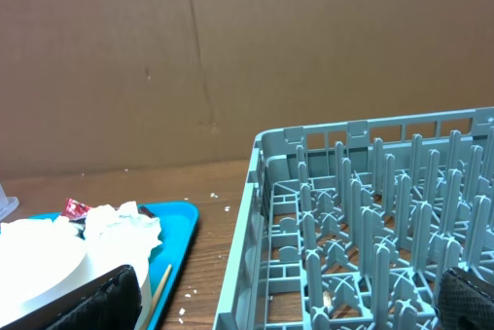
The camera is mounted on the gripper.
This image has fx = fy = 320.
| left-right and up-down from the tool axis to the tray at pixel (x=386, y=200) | 125 mm to the right / 135 mm down |
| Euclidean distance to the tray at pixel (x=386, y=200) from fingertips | 336 mm |
